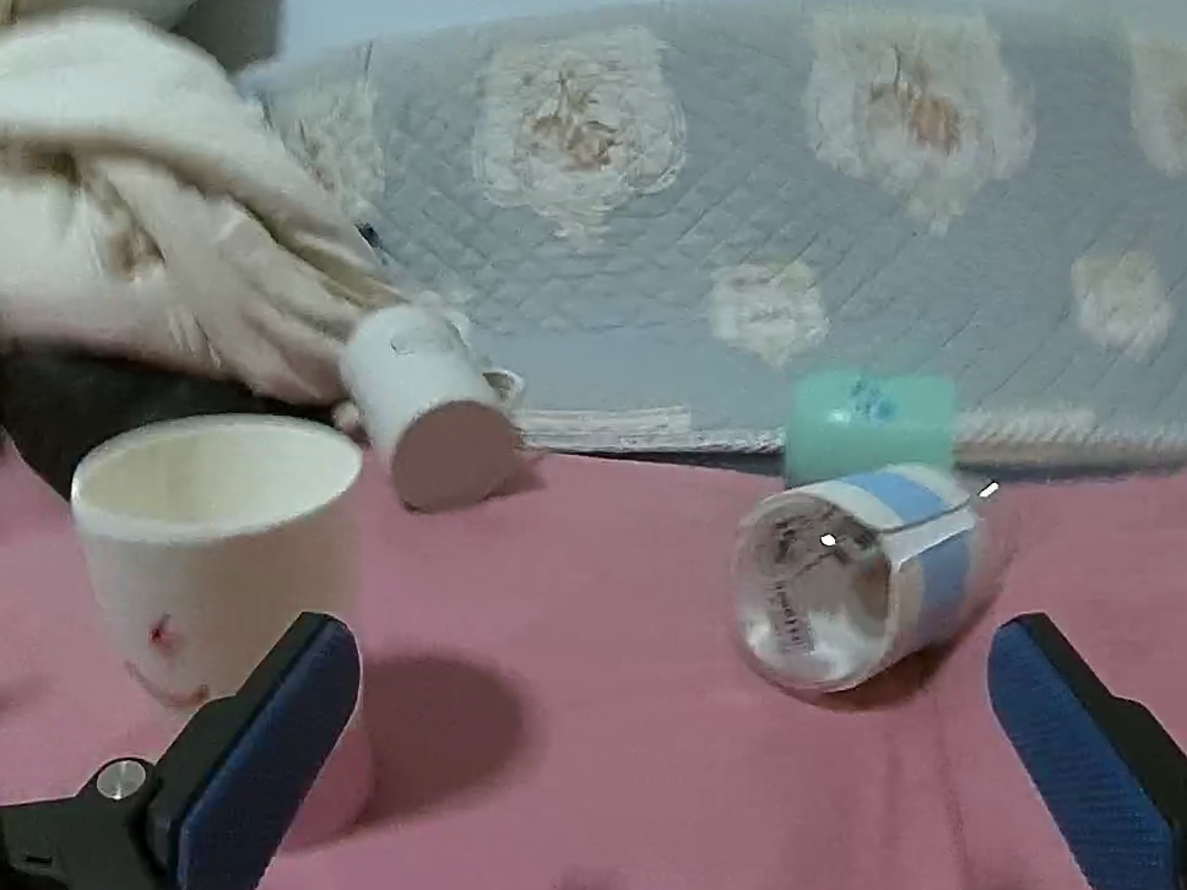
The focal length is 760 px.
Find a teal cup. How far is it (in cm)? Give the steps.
Location: (871, 419)
Edge pixels: (785, 427), (955, 427)
Span in the image = 955 - 785 = 170 px
Actual span ≈ 9.1 cm
Depth = focal length · actual span / span in the image = 760 · 9.1 / 170 = 40.7 cm
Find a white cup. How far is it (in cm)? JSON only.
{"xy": [433, 407], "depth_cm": 36.5}
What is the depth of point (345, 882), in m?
0.16
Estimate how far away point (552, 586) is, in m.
0.32
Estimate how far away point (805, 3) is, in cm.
57.5
